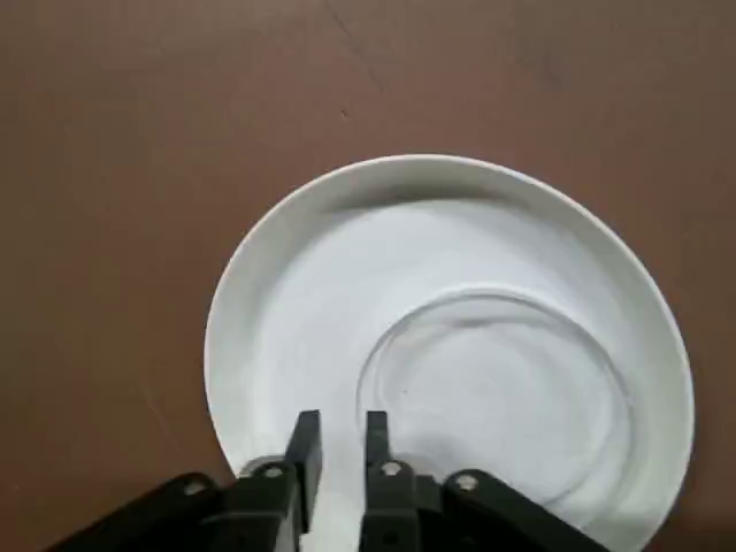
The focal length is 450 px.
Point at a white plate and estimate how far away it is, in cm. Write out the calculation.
Pixel: (384, 236)
Edges: (205, 353), (685, 353)
Size in pixels = 685 - 205 = 480 px
Physical size ≈ 18.1 cm
Distance = focal length × physical size / size in pixels = 450 × 18.1 / 480 = 17.0 cm
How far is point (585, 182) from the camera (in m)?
0.16
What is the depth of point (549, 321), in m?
0.17
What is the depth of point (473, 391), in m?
0.18
